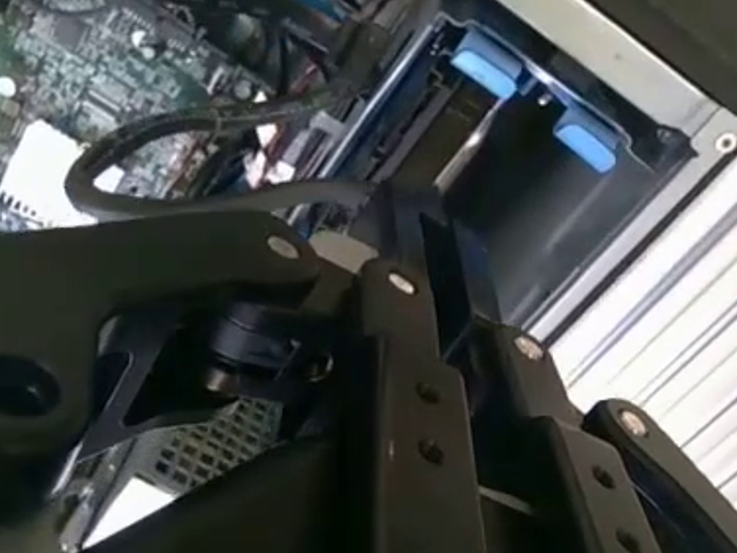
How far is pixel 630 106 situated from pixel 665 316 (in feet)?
0.77

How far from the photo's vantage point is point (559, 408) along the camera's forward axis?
11.5 centimetres

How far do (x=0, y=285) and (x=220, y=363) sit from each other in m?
0.04

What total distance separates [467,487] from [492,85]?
0.398 feet

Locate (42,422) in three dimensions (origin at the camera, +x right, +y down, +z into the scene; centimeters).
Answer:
(-2.9, 1.3, 7.0)

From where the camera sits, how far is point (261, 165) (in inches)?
11.49

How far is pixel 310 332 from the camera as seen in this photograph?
11.3 centimetres

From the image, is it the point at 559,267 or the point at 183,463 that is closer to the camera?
the point at 559,267

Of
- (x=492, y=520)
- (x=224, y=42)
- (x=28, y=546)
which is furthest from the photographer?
(x=224, y=42)

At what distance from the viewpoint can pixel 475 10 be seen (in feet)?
0.59

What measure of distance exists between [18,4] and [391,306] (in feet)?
0.92

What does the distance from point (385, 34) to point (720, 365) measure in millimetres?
287

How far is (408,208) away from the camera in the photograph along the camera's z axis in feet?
0.52

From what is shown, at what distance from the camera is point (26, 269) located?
0.279ft

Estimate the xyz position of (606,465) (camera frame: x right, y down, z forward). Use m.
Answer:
(0.030, 0.024, 0.098)

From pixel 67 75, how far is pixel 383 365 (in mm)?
289

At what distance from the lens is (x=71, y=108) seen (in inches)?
13.47

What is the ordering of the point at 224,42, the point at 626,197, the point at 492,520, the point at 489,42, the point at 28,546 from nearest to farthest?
the point at 28,546, the point at 492,520, the point at 489,42, the point at 626,197, the point at 224,42

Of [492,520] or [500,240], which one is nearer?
[492,520]

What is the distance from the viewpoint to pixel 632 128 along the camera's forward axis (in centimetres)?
18.8

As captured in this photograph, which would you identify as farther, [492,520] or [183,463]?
[183,463]

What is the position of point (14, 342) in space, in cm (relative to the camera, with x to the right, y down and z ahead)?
(-3.4, 0.6, 7.6)

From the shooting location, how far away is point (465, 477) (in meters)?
0.09
